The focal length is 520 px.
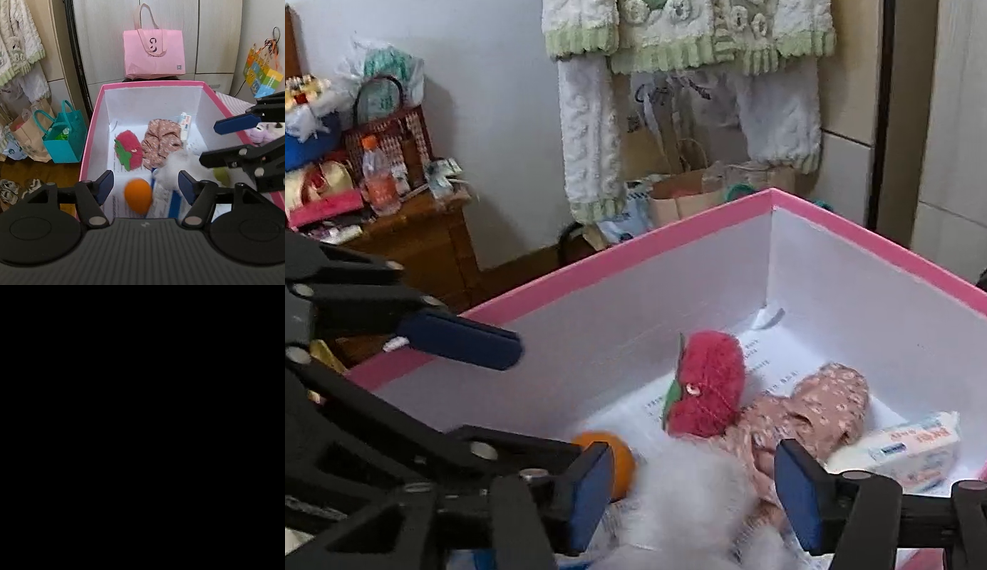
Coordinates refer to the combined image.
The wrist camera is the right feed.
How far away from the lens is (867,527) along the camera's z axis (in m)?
0.070

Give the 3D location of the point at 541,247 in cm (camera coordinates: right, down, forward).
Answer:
(-30.3, -12.2, 167.9)

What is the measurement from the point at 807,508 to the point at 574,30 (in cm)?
85.0

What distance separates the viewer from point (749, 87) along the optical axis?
1.097 meters

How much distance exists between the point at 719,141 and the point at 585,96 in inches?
22.16

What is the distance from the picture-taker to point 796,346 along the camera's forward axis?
0.354 meters

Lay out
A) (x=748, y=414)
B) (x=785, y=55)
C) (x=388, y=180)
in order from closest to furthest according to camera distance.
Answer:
1. (x=748, y=414)
2. (x=785, y=55)
3. (x=388, y=180)

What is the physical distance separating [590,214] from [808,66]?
564 millimetres

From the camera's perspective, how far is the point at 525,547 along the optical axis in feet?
0.225

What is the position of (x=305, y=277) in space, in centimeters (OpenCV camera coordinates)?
(-12.6, -0.6, 17.4)

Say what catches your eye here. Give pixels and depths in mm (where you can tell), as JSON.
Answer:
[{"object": "crumpled pink floral cloth", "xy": [817, 402], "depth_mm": 249}, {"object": "blurred orange ball", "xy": [622, 462]}, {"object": "pink box", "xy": [917, 266], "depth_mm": 249}, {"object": "blurred white fluffy toy", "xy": [686, 515]}, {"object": "red strawberry plush", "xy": [707, 384], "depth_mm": 282}]

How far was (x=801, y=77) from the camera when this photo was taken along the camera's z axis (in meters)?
1.050

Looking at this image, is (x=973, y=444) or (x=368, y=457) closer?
(x=368, y=457)

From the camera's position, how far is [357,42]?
44.08 inches

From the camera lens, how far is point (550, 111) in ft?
4.897

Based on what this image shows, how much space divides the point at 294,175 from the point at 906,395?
124.1 centimetres

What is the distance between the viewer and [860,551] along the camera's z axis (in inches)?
2.50

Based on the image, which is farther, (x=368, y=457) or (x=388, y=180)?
(x=388, y=180)
